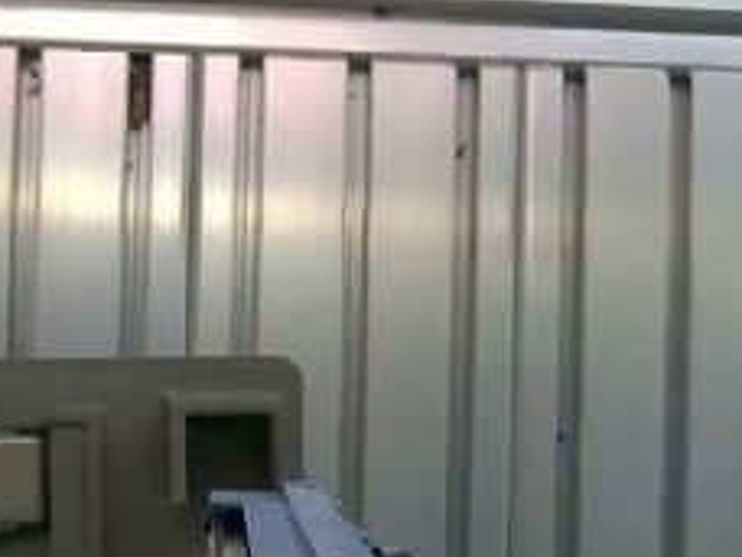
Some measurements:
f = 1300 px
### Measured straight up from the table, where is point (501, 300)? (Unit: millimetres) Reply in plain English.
Point (501, 300) is 0 millimeters above the table.

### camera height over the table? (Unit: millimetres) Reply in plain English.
The lens's height over the table is 467 millimeters.

